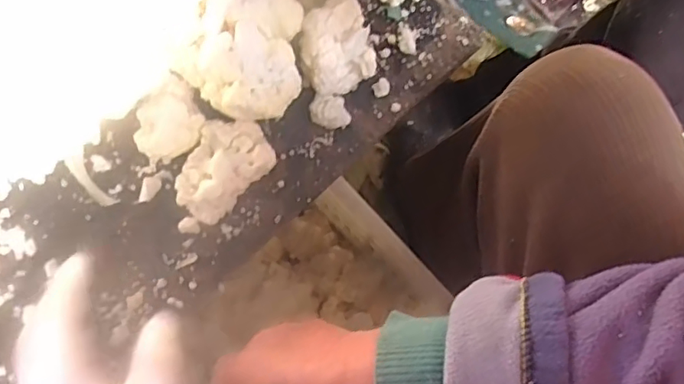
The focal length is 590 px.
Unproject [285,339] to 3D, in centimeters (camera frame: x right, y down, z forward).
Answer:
(-3.4, 9.0, 36.2)

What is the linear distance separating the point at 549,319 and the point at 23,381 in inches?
10.16

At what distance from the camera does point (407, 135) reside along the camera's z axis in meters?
0.802

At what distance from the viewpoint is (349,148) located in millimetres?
460

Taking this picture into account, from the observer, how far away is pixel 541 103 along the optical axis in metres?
0.356

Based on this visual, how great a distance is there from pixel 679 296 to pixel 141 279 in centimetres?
34.3

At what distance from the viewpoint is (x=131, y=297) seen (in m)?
0.432

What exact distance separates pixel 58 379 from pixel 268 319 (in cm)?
34.9

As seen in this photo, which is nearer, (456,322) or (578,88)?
(456,322)

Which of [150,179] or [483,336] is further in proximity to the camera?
[150,179]

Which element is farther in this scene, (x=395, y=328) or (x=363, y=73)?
(x=363, y=73)

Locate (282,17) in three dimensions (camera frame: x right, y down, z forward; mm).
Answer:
(-42, -123, 420)

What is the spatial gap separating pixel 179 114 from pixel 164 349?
183mm

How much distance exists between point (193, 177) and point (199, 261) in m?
0.067

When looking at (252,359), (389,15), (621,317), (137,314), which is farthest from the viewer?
(389,15)

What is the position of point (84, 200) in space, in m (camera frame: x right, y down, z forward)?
(-0.190, 0.006, 0.438)

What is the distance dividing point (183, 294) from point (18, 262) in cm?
12.0

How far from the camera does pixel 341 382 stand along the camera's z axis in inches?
12.42

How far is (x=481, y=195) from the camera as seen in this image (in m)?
0.404

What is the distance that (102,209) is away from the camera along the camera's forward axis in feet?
1.440

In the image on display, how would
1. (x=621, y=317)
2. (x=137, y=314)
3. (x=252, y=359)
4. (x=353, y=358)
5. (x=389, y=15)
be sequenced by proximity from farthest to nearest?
(x=389, y=15)
(x=137, y=314)
(x=252, y=359)
(x=353, y=358)
(x=621, y=317)

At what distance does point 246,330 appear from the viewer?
63.2cm

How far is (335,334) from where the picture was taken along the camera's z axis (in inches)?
13.75
